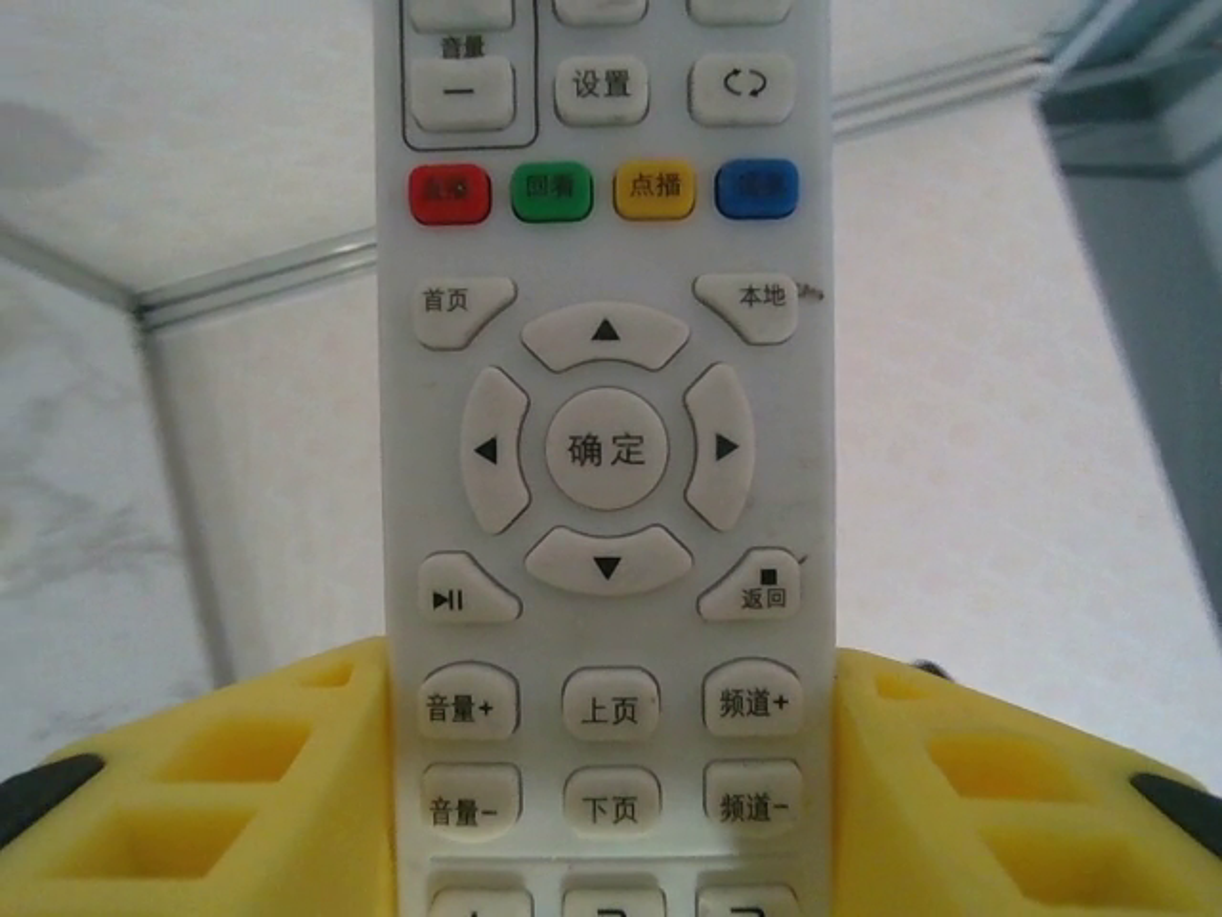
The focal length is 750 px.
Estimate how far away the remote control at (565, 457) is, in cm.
7.5
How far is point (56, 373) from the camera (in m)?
0.570
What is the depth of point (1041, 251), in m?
0.737
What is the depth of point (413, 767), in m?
0.071
